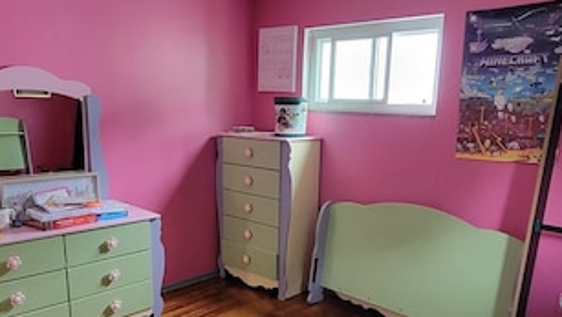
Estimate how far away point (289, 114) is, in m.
3.018
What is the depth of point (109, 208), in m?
2.531
